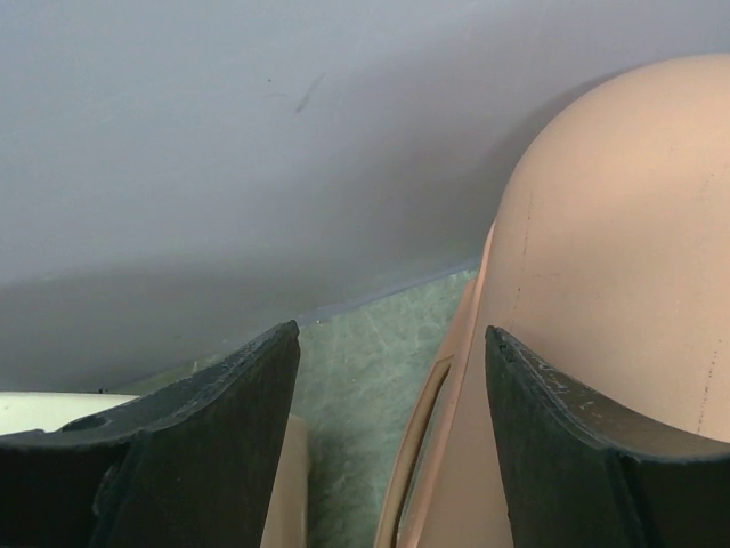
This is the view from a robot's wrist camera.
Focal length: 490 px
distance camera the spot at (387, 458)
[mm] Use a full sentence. The range from the camera to the spot at (387, 458) is 350 mm.
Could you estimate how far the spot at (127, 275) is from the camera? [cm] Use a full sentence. In this image, the depth of the spot at (127, 275) is roughly 28.4 cm.
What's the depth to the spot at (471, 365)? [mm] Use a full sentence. The camera is separated from the spot at (471, 365) by 160 mm.
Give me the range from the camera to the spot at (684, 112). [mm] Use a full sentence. From the lens, the spot at (684, 112) is about 164 mm away.
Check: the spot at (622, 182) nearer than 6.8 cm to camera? No.
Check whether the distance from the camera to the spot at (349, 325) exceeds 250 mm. Yes.
